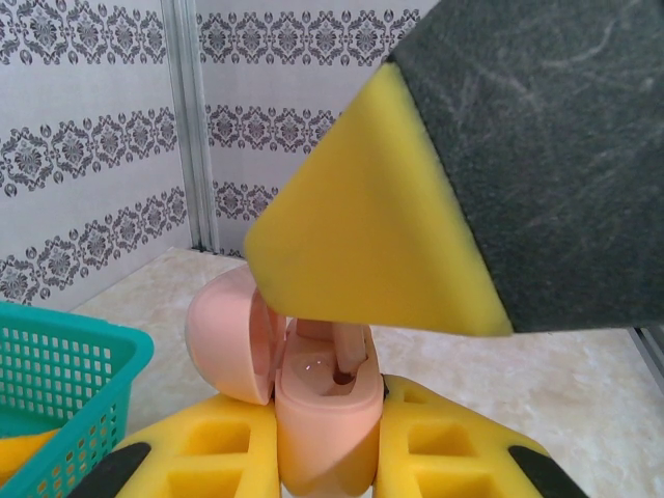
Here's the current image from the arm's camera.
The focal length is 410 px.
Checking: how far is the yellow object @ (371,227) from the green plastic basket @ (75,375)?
Roughly 38.9 cm

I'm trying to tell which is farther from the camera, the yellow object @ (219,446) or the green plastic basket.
The green plastic basket

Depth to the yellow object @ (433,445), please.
Roughly 7.0 cm

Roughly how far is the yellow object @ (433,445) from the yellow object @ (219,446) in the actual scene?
Roughly 3.7 cm

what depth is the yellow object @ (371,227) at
Roughly 5.2 cm

